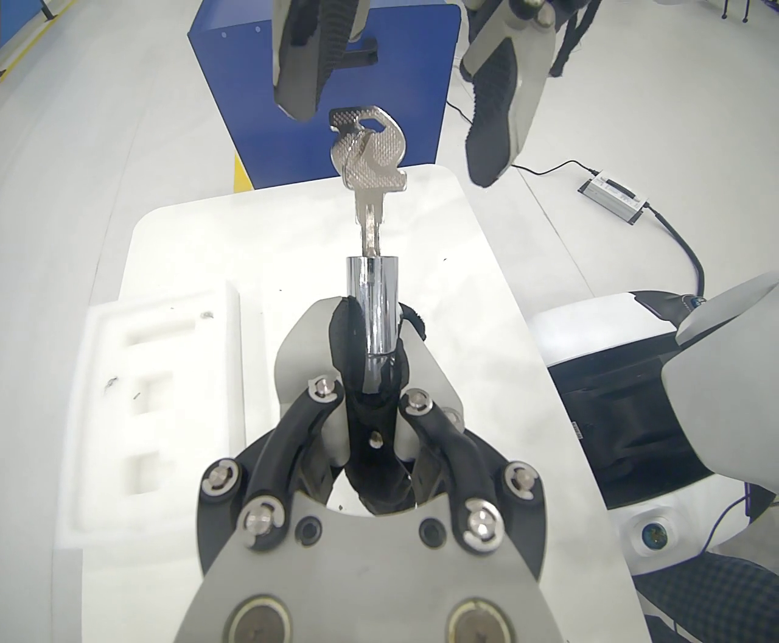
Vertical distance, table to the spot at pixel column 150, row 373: 3.1 centimetres
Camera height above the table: 37.2 centimetres
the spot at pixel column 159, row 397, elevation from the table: 3.1 centimetres
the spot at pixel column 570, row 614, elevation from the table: 0.0 centimetres
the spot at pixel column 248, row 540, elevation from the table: 30.5 centimetres
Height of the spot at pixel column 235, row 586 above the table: 30.7 centimetres
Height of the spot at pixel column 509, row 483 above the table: 29.3 centimetres
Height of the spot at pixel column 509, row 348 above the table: 0.0 centimetres
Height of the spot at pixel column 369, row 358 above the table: 26.5 centimetres
